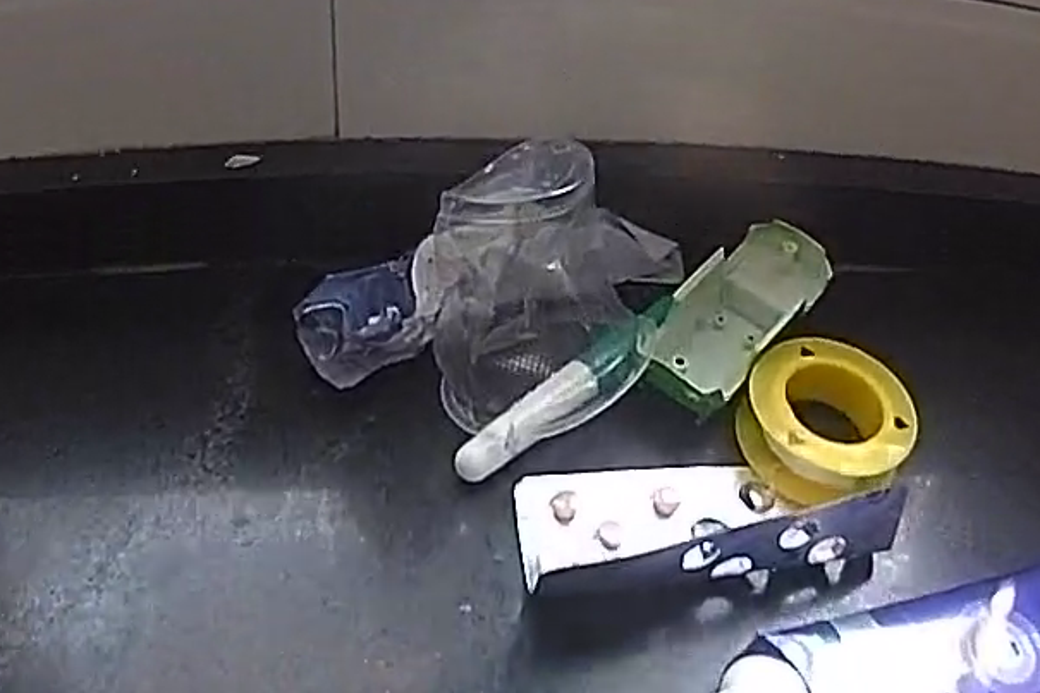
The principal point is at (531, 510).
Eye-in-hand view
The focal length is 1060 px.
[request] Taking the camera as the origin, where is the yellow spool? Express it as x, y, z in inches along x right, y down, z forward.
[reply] (3.0, -0.1, 12.2)
